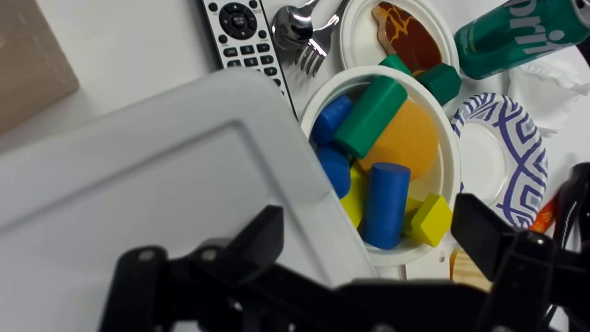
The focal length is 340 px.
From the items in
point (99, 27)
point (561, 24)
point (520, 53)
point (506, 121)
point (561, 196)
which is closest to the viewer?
point (99, 27)

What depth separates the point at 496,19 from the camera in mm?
341

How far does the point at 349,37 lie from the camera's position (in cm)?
31.0

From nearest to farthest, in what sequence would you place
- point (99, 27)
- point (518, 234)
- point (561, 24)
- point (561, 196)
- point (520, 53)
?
1. point (518, 234)
2. point (99, 27)
3. point (561, 24)
4. point (520, 53)
5. point (561, 196)

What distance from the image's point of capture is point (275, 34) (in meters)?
0.287

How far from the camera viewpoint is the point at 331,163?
0.789 feet

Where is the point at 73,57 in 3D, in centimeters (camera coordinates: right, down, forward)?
(-15.4, -7.6, 23.4)

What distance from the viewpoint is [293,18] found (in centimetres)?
28.3

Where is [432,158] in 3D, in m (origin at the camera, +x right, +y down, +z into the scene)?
(0.114, -0.008, 0.285)

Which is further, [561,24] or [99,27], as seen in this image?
[561,24]

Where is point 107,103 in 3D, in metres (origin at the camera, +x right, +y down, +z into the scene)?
(-0.134, -0.045, 0.239)

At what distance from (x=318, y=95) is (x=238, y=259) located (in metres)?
0.163

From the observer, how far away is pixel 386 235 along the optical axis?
258mm

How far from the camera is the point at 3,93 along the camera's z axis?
6.89 inches

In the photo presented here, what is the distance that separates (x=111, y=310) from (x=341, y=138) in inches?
7.69

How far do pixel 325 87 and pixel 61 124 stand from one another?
181mm

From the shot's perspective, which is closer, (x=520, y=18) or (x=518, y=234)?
(x=518, y=234)

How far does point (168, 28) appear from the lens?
0.261 metres

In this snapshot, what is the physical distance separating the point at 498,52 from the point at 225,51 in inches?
10.99

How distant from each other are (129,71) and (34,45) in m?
0.087

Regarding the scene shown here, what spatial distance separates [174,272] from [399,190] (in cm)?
18.9

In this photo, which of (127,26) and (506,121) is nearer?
(127,26)

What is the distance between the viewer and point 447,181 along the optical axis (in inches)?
11.46
